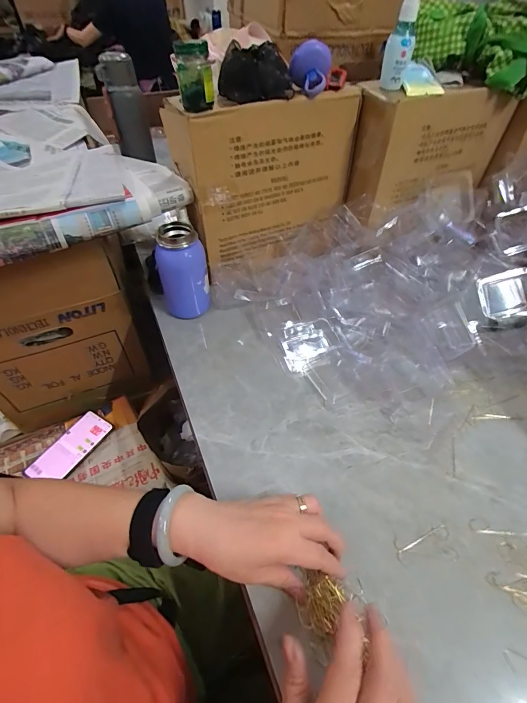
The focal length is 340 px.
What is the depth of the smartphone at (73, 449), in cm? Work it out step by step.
Opposite edges: (31, 478), (99, 415)
Real span across the line of sight ≈ 18.8 cm
Apparent span = √((99 − 31)² + (478 − 415)²) = 93 px
Distance from the camera = focal length × real span ÷ apparent span = 340 × 18.8 ÷ 93 = 68.7 cm
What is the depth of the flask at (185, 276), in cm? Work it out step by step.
Opposite edges: (173, 222), (193, 319)
Real span across the line of sight ≈ 15.6 cm
Apparent span = √((193 − 173)² + (319 − 222)²) = 99 px
Distance from the camera = focal length × real span ÷ apparent span = 340 × 15.6 ÷ 99 = 53.6 cm
